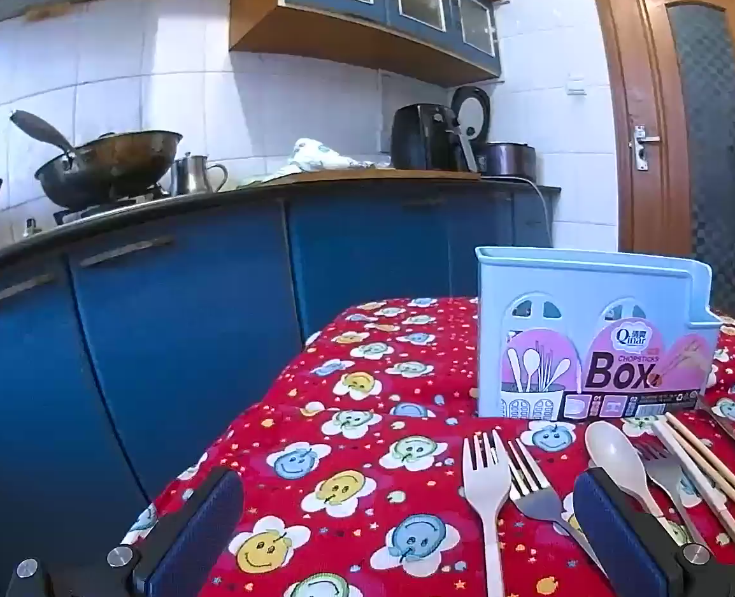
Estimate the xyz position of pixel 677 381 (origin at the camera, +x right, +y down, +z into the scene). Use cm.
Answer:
(21.7, 5.1, 20.9)

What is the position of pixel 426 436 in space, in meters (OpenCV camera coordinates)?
(0.037, 0.088, 0.238)

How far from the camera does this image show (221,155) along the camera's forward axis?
3.505 ft

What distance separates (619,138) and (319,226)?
4.075ft

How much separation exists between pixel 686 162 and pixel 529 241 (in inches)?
28.16

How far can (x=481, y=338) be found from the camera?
0.25 m

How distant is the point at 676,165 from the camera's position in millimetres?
1061

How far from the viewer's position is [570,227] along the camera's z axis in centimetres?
146.7

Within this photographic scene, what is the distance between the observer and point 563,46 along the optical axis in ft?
4.14

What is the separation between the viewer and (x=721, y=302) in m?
1.03

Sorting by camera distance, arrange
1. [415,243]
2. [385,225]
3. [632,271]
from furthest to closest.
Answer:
1. [415,243]
2. [385,225]
3. [632,271]

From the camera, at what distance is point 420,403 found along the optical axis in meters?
0.30

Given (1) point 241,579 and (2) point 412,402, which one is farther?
(2) point 412,402

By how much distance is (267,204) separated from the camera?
652mm

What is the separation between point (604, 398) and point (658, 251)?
1.37 meters

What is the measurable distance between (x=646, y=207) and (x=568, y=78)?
0.62 m

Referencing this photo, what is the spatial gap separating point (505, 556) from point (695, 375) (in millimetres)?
201

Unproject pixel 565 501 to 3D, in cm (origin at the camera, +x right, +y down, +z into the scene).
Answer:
(9.8, 10.0, 15.9)

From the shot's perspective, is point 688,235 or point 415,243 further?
point 688,235

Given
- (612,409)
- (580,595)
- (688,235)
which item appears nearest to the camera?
(580,595)

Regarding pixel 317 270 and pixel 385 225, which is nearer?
pixel 317 270

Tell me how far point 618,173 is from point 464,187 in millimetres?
741

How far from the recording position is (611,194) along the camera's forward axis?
1.31 meters
